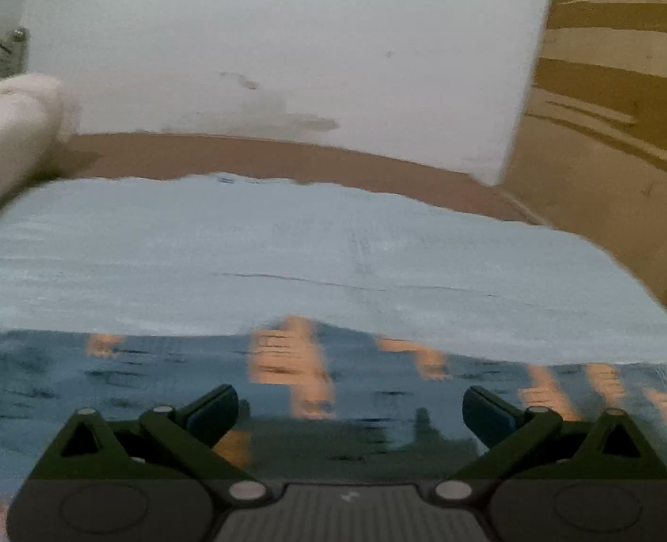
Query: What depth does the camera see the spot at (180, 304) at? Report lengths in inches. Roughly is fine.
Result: 11
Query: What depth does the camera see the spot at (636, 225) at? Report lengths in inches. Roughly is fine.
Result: 27
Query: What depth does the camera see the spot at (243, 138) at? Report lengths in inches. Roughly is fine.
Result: 48
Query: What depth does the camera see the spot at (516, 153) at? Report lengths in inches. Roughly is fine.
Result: 51
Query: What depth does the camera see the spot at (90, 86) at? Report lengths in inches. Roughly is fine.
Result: 42
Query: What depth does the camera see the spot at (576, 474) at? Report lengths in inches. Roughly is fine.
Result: 2
